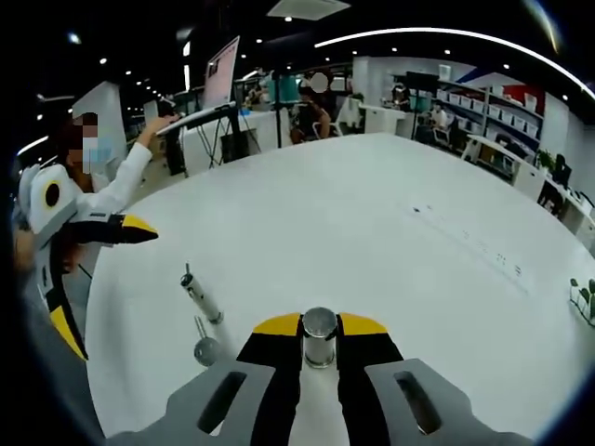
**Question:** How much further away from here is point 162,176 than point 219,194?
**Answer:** about 2348 mm

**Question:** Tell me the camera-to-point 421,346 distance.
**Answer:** about 134 mm

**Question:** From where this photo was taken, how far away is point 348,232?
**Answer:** about 267 mm

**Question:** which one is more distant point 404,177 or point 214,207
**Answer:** point 404,177

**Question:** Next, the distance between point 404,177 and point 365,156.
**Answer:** about 158 mm

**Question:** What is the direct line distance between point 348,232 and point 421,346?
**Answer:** about 174 mm

